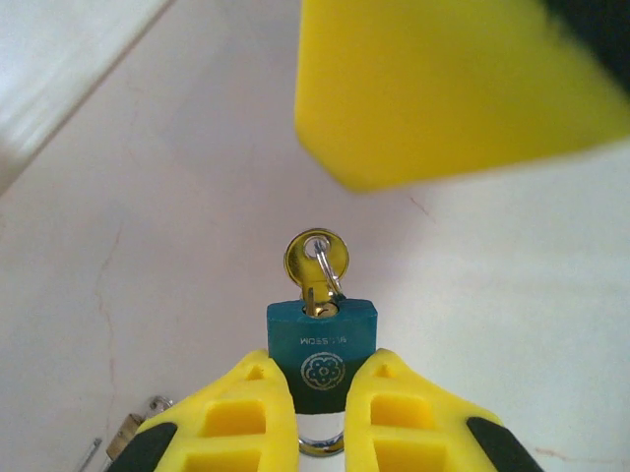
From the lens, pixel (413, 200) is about 0.284 m away.
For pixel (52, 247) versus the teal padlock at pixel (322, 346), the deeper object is pixel (52, 247).
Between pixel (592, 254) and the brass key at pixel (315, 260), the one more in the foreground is the brass key at pixel (315, 260).
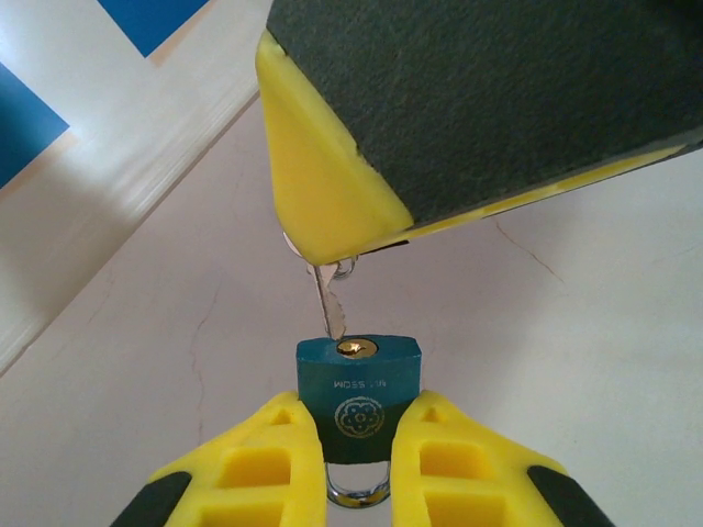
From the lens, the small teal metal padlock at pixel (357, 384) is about 0.084 m away.
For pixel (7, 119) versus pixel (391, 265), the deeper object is pixel (7, 119).
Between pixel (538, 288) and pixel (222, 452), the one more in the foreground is pixel (222, 452).
